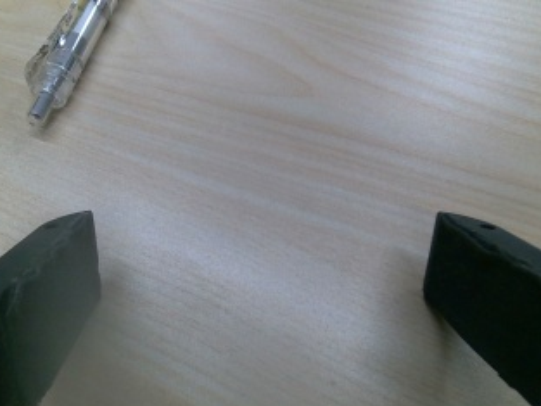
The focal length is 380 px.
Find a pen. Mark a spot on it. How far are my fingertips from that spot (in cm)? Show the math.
Where the fingertips would meet: pixel (258, 228), depth ≈ 11.2 cm
Pen: pixel (56, 66), depth ≈ 12.5 cm
Ahead = object depth − fingertip depth = 12.5 − 11.2 = 1.3 cm
Right of the fingertips ≈ -6.7 cm
Down from the fingertips ≈ -5.3 cm
Total distance = √(ahead² + right² + down²) = √(1.3² + (-6.7)² + (-5.3)²) = 8.6 cm
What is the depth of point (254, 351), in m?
0.09
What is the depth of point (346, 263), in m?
0.10
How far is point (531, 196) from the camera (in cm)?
11.3
